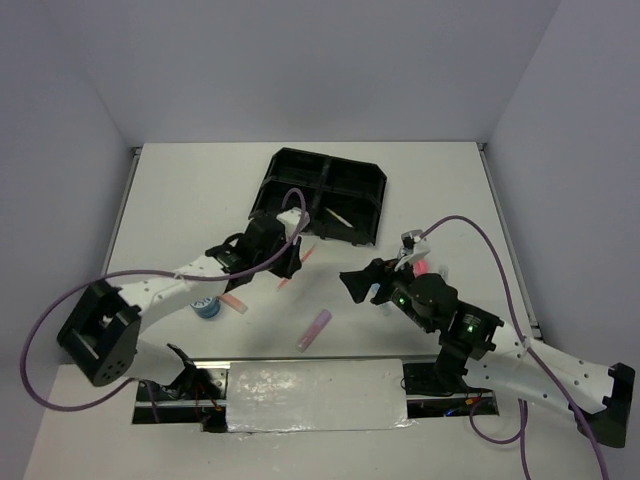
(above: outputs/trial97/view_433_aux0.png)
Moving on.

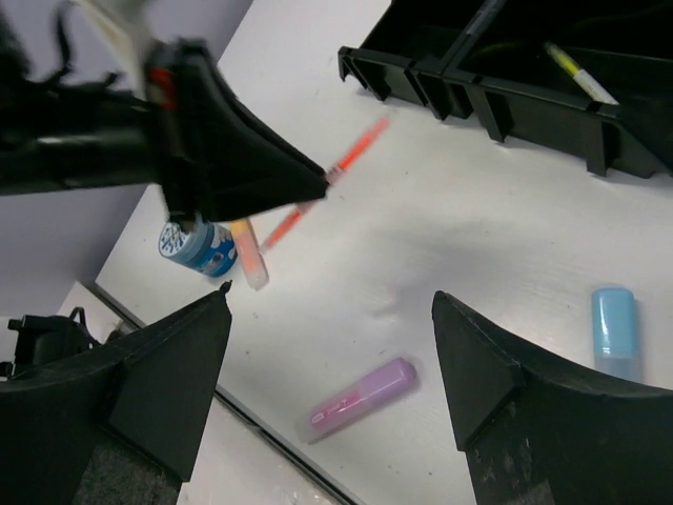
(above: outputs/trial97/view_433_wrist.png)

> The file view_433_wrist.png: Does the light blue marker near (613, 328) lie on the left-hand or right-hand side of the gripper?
right
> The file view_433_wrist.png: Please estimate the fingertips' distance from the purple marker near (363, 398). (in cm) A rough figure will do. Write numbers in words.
twenty-one centimetres
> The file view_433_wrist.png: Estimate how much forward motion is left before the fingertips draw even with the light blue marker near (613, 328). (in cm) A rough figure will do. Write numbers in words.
five centimetres
